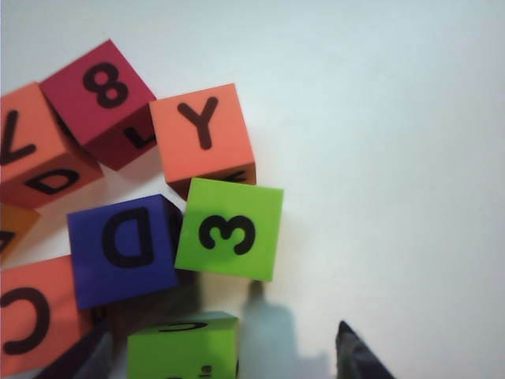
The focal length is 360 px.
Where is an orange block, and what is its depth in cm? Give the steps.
Pixel: (44, 166)
Edges: (7, 95), (57, 198)
Size in pixels = sqrt((57 - 7)^2 + (198 - 95)^2) = 114 px
Actual size ≈ 6.9 cm
Distance = focal length * actual size / size in pixels = 360 * 6.9 / 114 = 21.8 cm
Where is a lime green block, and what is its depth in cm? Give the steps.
Pixel: (232, 219)
Edges: (183, 222), (277, 235)
Size in pixels = sqrt((277 - 183)^2 + (235 - 222)^2) = 95 px
Actual size ≈ 5.0 cm
Distance = focal length * actual size / size in pixels = 360 * 5.0 / 95 = 18.9 cm
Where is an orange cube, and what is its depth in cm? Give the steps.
Pixel: (202, 137)
Edges: (160, 152), (247, 132)
Size in pixels = sqrt((247 - 160)^2 + (152 - 132)^2) = 89 px
Actual size ≈ 5.0 cm
Distance = focal length * actual size / size in pixels = 360 * 5.0 / 89 = 20.2 cm
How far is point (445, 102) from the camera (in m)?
0.26
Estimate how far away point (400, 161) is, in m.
0.25
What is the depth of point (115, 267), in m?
0.19
